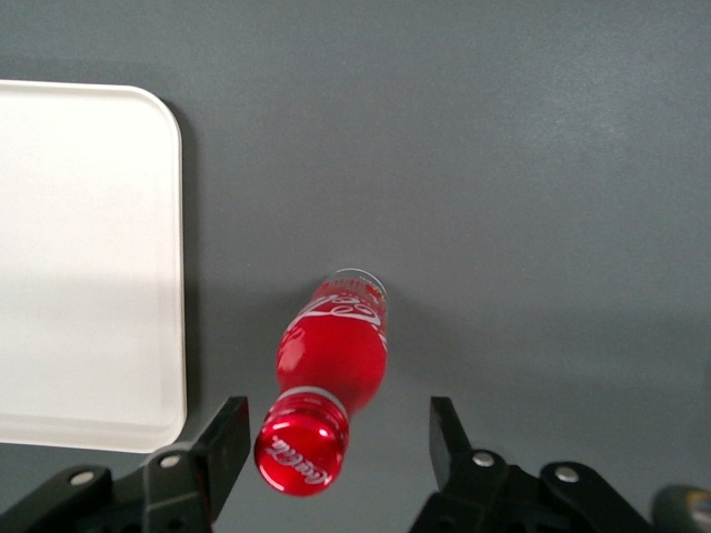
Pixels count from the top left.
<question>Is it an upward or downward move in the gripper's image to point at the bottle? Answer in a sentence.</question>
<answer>Pointing the TCP at the bottle means moving it in the image up.</answer>
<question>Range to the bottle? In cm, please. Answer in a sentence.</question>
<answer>The distance from the camera to the bottle is 17.6 centimetres.</answer>
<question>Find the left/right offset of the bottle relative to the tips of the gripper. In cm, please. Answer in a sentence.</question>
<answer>The arm's lateral step to align the jaws with the bottle is 0.2 centimetres left.</answer>
